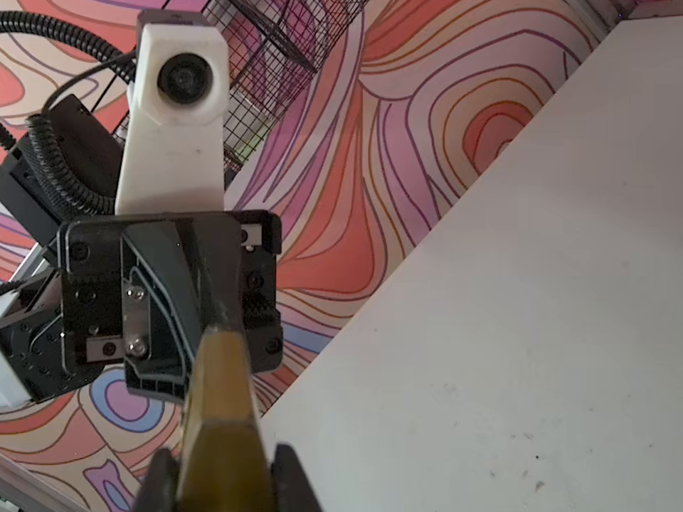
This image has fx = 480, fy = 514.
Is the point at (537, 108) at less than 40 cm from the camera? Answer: No
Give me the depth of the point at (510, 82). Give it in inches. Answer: 27.5 in
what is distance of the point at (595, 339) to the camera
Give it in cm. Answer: 44.0 cm
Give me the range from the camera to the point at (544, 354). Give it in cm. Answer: 46.0 cm
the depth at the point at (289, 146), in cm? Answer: 64.3 cm
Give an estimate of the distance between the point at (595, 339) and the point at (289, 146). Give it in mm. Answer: 383 mm
